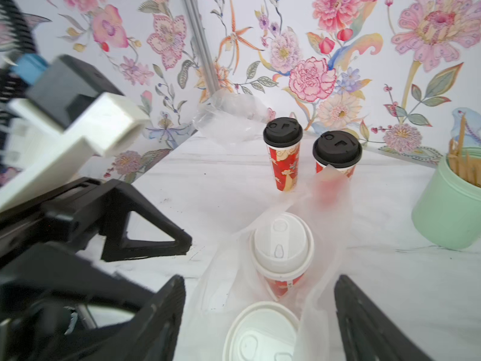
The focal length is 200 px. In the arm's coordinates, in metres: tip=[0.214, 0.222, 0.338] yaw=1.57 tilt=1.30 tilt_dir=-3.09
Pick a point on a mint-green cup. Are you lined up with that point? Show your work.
Mint-green cup: pixel (456, 209)
Going straight down, the gripper lands at: (283, 350)
Gap right in the image ≈ 0.298 m
Gap up in the image ≈ 0.179 m
Image right, in the arm's axes = (cos(yaw), sin(yaw)) = (cos(1.57), sin(1.57)) = (0.001, 1.000)
Image up, in the arm's axes = (-sin(yaw), cos(yaw)) = (-1.000, 0.001)
Move = gap right × image right + gap up × image up = 0.298 × (0.001, 1.000) + 0.179 × (-1.000, 0.001) = (-0.179, 0.298) m
New position = tip + move = (0.214, 0.222) + (-0.179, 0.298) = (0.035, 0.520) m
Distance to move = √((-0.179)² + 0.298²) = 0.348 m
Lined up (within 0.02 m)? 0.348 ≥ 0.02, so no
